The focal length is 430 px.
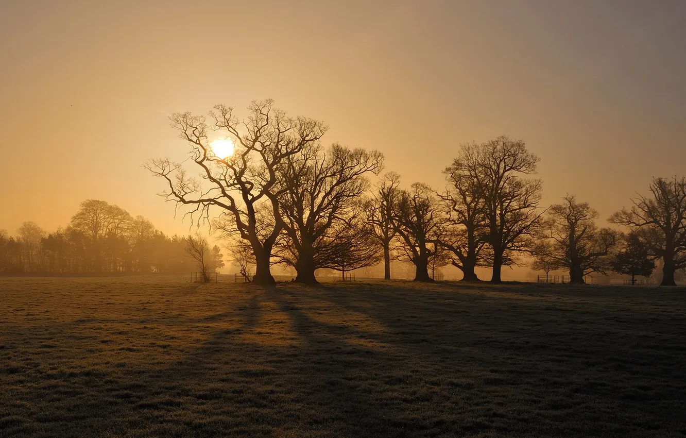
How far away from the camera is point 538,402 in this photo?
10484mm

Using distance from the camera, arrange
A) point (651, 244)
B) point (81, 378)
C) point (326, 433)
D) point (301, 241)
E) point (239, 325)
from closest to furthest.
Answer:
point (326, 433)
point (81, 378)
point (239, 325)
point (301, 241)
point (651, 244)

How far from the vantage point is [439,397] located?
35.3 ft

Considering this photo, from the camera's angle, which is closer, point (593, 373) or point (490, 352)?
point (593, 373)

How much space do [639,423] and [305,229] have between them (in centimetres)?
3972

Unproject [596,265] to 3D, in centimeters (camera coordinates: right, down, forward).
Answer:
(4027, 742, 6862)

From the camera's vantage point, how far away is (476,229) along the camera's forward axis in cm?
5541

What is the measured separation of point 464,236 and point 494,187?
732cm

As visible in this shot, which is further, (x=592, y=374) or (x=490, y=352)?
(x=490, y=352)

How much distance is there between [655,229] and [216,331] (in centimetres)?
7276

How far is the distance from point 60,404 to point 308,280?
3901cm

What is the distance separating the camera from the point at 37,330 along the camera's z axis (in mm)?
19125

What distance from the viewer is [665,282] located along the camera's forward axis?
58906mm

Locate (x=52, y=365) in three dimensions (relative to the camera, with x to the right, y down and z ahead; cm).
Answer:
(-897, 453, 1333)

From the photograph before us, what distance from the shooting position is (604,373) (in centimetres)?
1300

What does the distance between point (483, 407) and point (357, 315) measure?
14659mm

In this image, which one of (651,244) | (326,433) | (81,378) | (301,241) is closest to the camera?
(326,433)

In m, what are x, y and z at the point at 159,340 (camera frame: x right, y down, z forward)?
(-7.37, 4.87, 17.31)

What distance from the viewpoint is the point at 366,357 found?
579 inches

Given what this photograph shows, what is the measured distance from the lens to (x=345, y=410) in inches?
383

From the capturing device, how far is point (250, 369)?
13.1m

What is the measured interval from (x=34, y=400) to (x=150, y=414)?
3.31m
